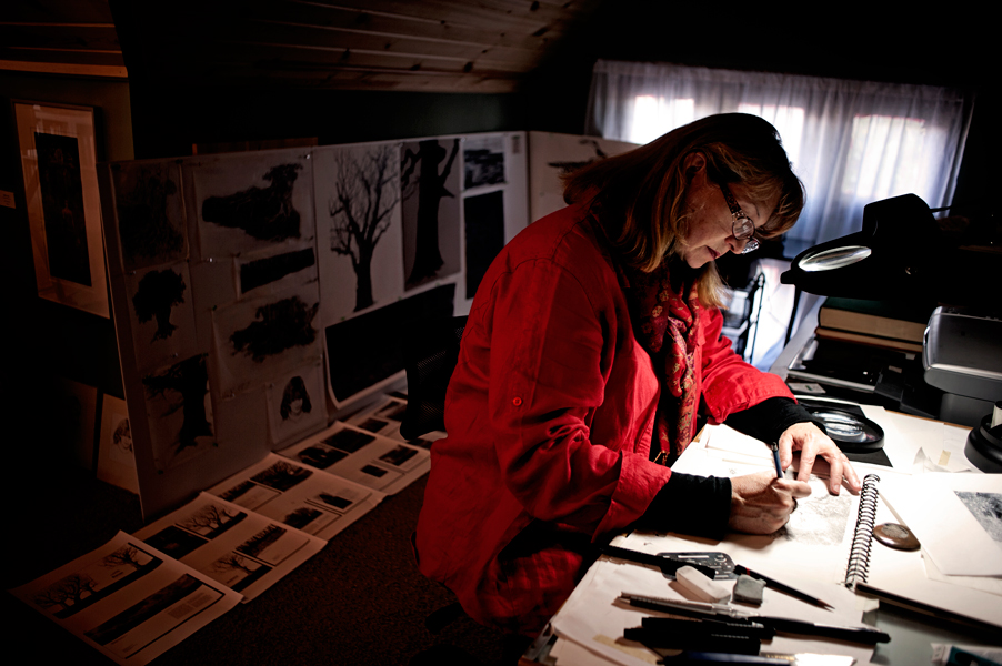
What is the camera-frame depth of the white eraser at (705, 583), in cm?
98.0
